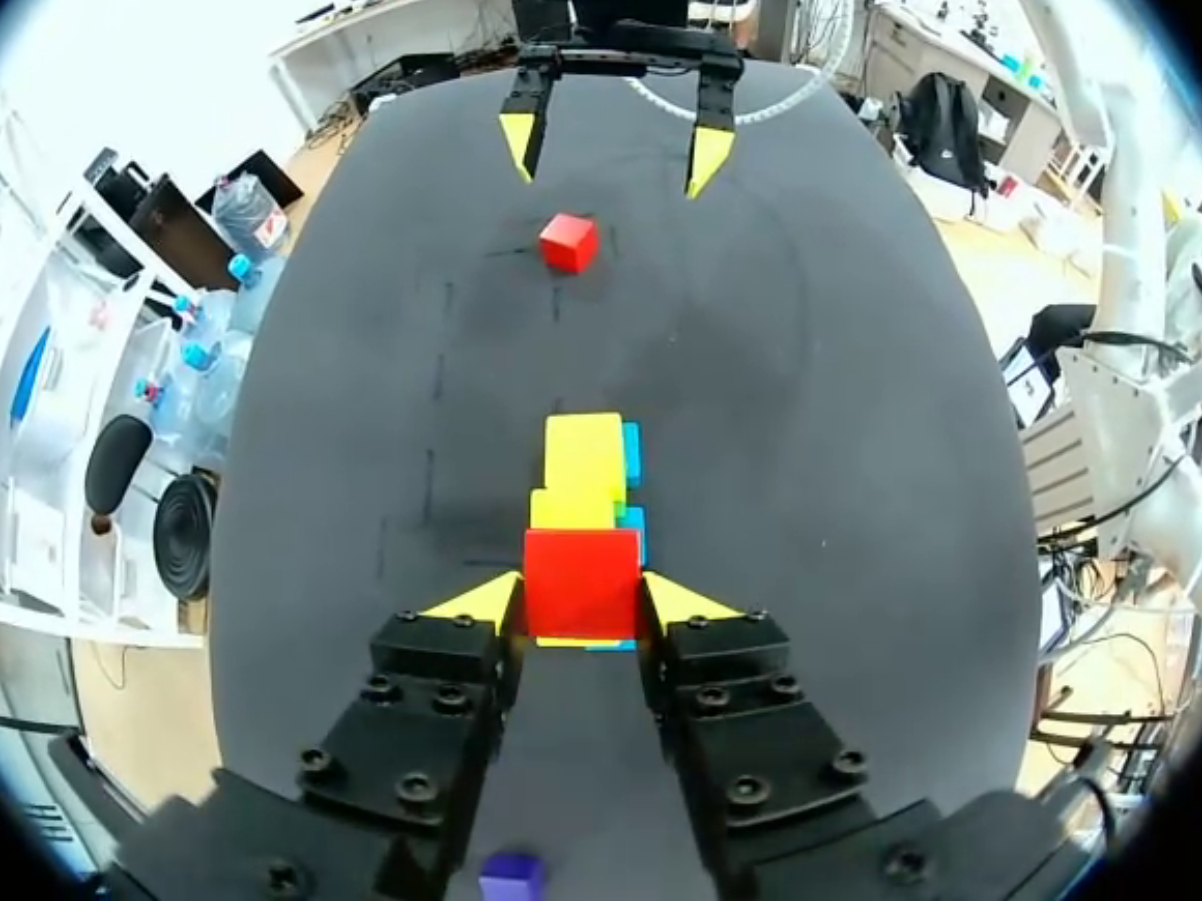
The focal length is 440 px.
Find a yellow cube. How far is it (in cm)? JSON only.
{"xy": [556, 508], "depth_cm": 16.2}
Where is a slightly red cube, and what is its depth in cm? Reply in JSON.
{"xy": [570, 243], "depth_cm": 29.0}
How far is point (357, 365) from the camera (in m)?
0.308
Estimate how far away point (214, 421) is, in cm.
83.4
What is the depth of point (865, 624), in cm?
20.1
